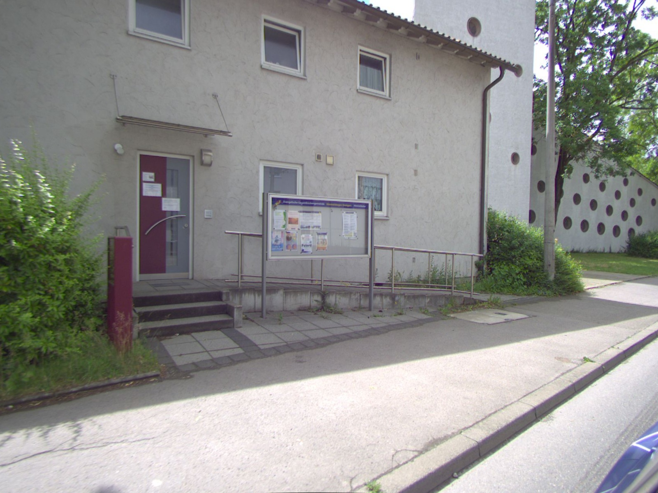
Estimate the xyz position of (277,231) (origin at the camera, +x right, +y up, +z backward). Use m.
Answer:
(-0.81, 0.24, -6.40)

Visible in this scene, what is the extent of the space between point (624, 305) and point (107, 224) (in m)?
10.5

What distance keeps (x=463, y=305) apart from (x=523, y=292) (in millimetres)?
3102

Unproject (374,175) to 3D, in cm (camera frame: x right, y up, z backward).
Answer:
(105, 161, -958)

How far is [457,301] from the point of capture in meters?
8.41

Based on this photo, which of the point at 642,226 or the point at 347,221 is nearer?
the point at 347,221

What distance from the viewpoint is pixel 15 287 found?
3460 mm

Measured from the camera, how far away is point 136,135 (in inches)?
262

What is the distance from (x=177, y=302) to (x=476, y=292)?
239 inches

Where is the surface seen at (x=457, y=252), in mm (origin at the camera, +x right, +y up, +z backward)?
(3156, -150, -10199)

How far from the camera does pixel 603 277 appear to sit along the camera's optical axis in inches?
596

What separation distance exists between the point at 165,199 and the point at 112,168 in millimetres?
964

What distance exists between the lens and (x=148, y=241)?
6.95 metres

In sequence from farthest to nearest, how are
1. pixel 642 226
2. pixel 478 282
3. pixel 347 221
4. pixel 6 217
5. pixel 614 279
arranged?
pixel 642 226
pixel 614 279
pixel 478 282
pixel 347 221
pixel 6 217

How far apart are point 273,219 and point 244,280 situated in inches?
70.8

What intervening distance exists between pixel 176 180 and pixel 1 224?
154 inches

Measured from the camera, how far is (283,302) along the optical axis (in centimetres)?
676

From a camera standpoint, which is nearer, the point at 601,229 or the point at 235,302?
the point at 235,302

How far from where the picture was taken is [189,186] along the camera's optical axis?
727 centimetres

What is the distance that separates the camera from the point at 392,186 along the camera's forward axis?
32.2 feet

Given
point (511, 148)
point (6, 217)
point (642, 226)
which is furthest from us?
point (642, 226)

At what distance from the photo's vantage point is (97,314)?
21.1 ft

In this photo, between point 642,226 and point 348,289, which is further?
point 642,226
